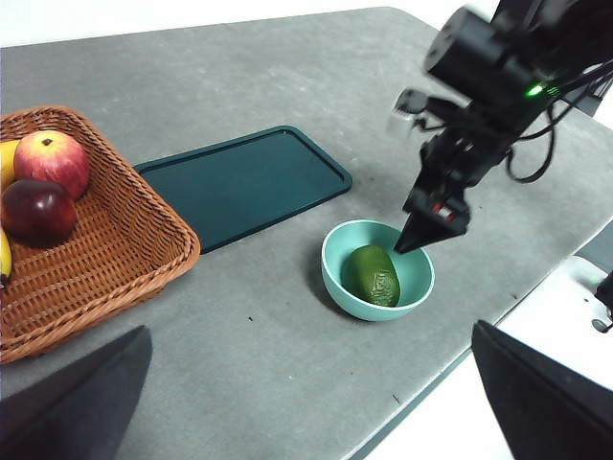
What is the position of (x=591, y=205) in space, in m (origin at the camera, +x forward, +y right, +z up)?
(0.705, 0.448, 0.040)

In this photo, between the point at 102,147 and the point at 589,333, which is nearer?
the point at 102,147

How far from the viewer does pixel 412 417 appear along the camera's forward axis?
40.5cm

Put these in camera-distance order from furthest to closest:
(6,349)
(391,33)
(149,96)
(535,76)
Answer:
(391,33) > (149,96) > (535,76) > (6,349)

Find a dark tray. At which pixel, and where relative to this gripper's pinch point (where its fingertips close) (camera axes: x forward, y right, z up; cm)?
[244, 181], offset (45.1, -9.2, 9.4)

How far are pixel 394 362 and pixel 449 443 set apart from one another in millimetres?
84

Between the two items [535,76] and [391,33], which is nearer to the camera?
[535,76]

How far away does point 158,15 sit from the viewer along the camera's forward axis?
0.824 m

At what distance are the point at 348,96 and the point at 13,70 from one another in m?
0.535

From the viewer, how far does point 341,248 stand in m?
0.490

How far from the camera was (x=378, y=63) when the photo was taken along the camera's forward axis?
93.1cm

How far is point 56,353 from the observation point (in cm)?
37.5

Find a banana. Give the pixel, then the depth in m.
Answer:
(9, 162), 0.451 m

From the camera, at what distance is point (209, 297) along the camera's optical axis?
444 mm

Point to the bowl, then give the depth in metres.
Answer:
[329,259], 0.478 metres

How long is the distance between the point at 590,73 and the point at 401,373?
31.2 centimetres

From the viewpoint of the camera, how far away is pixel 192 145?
612 millimetres

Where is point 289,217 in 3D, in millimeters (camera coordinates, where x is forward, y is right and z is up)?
(548, -30, 17)

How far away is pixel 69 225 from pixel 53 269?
0.045 metres

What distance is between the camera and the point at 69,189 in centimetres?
45.0
